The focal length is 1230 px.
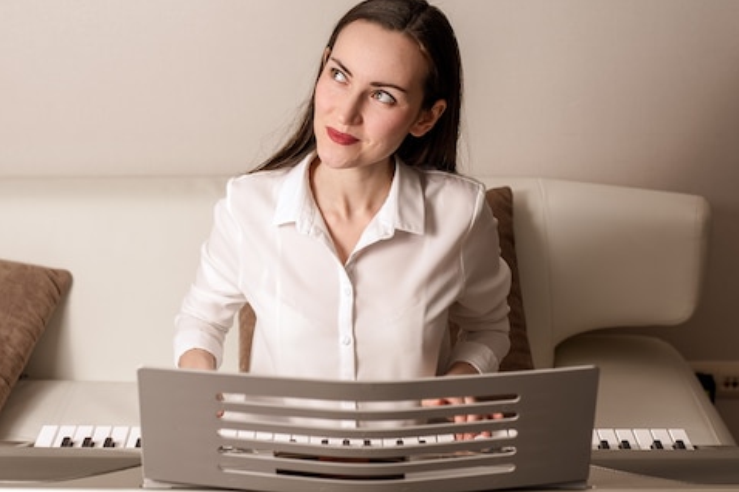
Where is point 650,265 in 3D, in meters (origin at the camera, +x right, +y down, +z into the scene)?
(0.57, 0.04, 2.51)

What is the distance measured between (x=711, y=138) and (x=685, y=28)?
255 millimetres

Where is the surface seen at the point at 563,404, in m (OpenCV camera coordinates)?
(0.20, 0.16, 1.26)

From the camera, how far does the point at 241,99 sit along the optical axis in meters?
2.59

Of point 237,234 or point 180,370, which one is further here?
point 237,234

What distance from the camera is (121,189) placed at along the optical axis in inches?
98.9

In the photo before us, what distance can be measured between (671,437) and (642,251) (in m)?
0.91

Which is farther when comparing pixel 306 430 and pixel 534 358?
pixel 534 358

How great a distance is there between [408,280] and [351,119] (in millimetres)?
264

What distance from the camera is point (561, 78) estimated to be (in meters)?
2.59

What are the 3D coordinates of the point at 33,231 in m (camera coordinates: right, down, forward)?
(-0.68, -0.03, 2.48)

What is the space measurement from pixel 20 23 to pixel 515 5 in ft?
3.34

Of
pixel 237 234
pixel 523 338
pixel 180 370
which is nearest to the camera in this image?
pixel 180 370

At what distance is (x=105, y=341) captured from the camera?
2.52m

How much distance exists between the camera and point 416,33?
1.61 metres

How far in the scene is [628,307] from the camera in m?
2.53

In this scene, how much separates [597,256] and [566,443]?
1.26 m

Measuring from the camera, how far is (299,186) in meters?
1.71

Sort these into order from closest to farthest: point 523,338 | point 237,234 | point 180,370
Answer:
point 180,370, point 237,234, point 523,338

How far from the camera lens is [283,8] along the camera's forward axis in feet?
8.26

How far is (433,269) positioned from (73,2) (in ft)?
3.83

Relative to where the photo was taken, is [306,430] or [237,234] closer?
[306,430]

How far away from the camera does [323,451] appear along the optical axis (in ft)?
4.21
